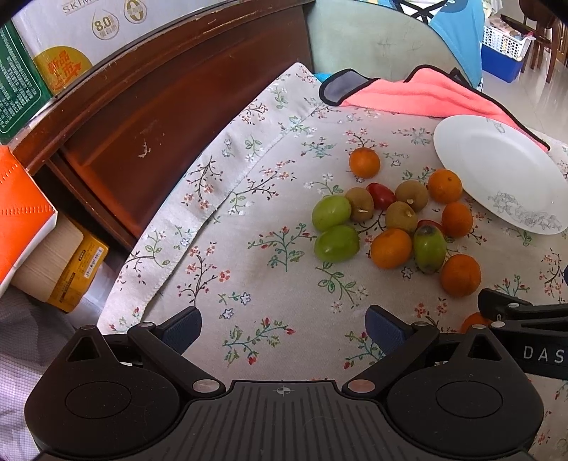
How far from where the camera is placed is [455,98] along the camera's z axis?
0.28m

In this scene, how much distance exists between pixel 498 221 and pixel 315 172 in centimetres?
19.6

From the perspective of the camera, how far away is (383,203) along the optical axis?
0.22 meters

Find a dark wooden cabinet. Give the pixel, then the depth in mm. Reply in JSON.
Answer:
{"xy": [149, 117], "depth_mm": 209}

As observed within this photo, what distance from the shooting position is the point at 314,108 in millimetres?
348

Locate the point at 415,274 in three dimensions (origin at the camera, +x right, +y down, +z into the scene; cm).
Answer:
(10.3, 2.3, 19.0)

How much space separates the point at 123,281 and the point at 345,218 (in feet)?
0.68

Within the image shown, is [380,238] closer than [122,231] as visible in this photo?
Yes

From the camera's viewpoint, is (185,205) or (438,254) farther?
(185,205)

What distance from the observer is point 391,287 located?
7.46 inches

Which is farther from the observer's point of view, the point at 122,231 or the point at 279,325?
the point at 122,231

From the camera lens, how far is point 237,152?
11.27 inches

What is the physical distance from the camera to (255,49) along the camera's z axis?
28.3 centimetres

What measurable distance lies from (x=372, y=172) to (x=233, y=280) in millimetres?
164

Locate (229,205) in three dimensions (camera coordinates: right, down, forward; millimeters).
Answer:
(-57, -42, 266)

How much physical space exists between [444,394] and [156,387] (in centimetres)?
7.1

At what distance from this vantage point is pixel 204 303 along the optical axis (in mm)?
212

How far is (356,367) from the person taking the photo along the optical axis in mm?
164
